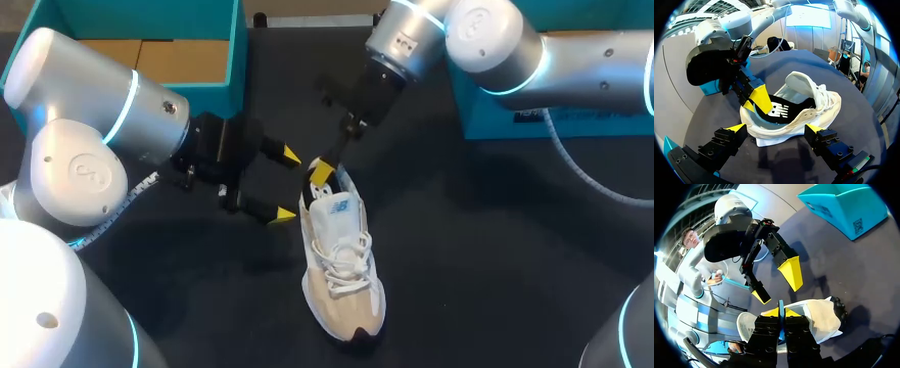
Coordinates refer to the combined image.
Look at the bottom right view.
Q1. Okay, pixel x=797, y=285 versus pixel x=714, y=290: which one's closer to the camera?
A1. pixel x=797, y=285

Q2. Can you tell if pixel x=735, y=293 is closer to the camera than pixel x=750, y=234?
A2. no

Q3. Pixel x=735, y=293 to pixel x=797, y=285, how far? [centimetres] Just the number.
A3. 234.5

Q4. I'd like the distance from the camera to pixel x=735, y=307. [centimetres] Just the number.
A4. 103.9

Q5. What's the camera's distance to pixel x=724, y=328? [centimetres] Just the number.
A5. 48.4

